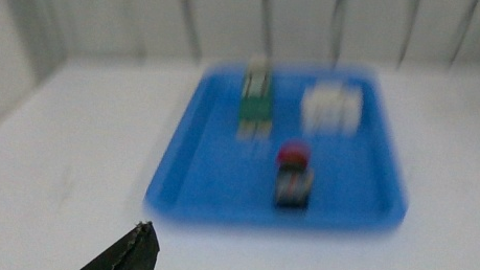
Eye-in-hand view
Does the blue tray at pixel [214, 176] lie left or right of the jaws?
That's left.
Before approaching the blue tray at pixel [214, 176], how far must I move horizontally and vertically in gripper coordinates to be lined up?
It's 0.087 metres to the left and 0.218 metres down in the gripper's frame.
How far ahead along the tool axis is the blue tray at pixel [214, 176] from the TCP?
About 0.334 metres along the axis.
